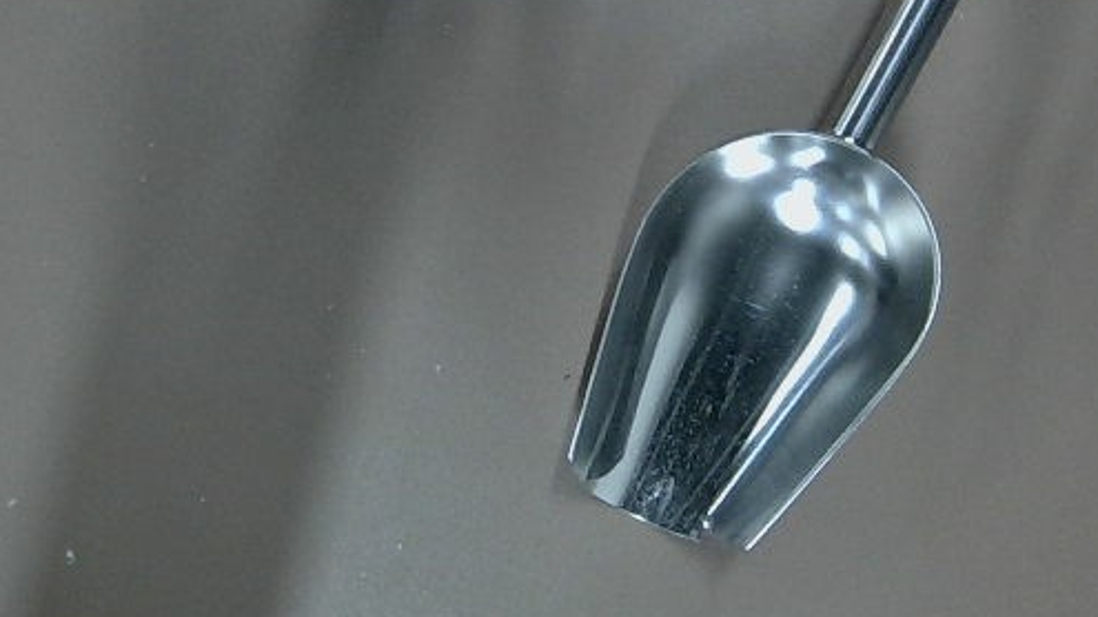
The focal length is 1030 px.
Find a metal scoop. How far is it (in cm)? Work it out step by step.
Position in the image: (759, 349)
Opposite edges: (745, 138), (937, 296)
Size in the image = √((937 − 745)² + (296 − 138)²) = 249 px
Physical size ≈ 7.9 cm
Depth = focal length × physical size ÷ size in the image = 1030 × 7.9 ÷ 249 = 32.7 cm
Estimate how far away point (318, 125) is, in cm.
35.7
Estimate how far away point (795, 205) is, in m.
0.329
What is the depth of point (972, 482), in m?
0.368
